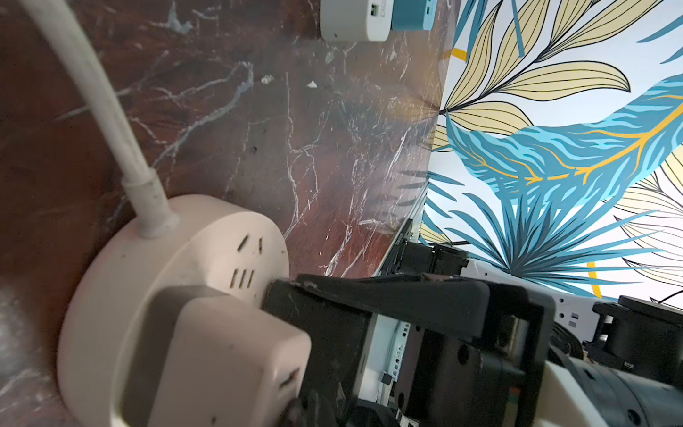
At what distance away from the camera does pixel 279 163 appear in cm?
19.3

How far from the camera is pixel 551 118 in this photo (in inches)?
29.96

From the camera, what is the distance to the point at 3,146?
0.071 meters

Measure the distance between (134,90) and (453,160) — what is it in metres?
0.861

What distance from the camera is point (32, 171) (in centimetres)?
7.7

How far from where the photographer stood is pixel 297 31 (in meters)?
0.180

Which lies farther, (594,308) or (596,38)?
(596,38)

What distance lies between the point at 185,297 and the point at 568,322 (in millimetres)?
487

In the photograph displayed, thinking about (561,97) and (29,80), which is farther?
(561,97)

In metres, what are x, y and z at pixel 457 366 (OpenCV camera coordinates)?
(0.049, 0.062, 0.140)

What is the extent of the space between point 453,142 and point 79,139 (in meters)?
0.868

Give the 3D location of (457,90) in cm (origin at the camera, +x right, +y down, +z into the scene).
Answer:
(27.1, -27.4, 81.5)

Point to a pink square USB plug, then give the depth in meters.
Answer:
[227, 375], 0.078 meters

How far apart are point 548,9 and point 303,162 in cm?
72.8

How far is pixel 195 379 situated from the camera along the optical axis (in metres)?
0.080

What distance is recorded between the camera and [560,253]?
859 millimetres

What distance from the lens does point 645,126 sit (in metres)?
0.706

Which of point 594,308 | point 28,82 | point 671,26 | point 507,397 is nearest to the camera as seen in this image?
point 28,82
